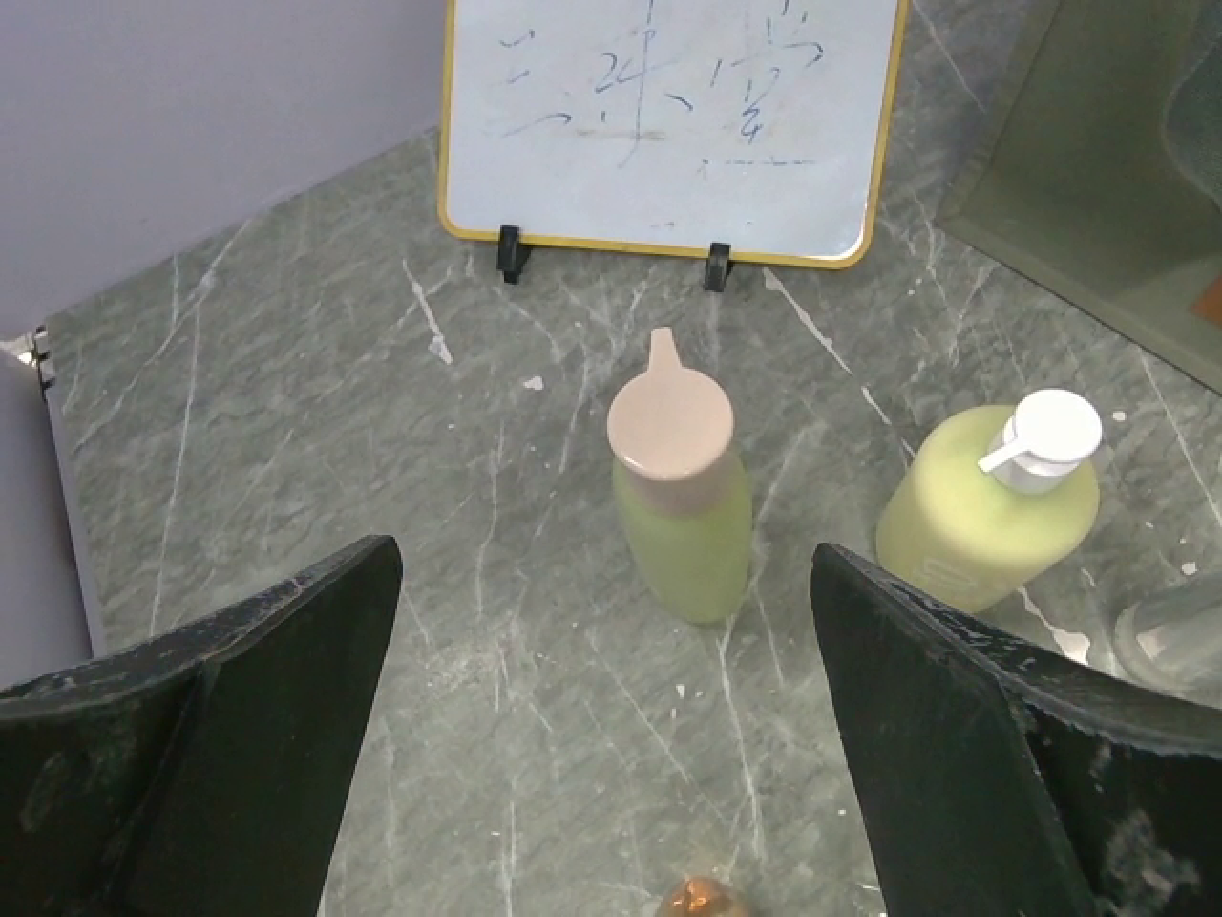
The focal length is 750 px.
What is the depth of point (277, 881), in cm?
9.7
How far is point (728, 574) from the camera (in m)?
0.36
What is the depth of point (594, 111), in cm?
50.1
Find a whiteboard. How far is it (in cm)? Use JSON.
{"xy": [625, 125], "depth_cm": 49.8}
